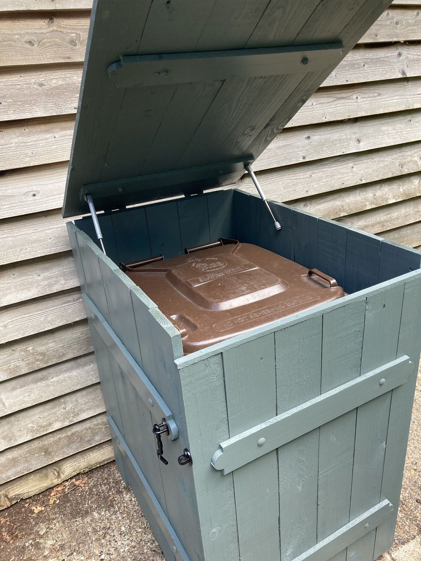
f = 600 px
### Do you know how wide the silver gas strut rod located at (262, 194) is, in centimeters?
1.3 cm

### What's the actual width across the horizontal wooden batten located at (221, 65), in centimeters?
6.0 cm

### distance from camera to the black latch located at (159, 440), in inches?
50.6 in

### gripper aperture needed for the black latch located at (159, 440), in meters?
0.029 m

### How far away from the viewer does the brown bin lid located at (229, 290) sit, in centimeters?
148.6 cm

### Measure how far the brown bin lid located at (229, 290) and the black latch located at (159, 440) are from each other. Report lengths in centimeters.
41.0 cm

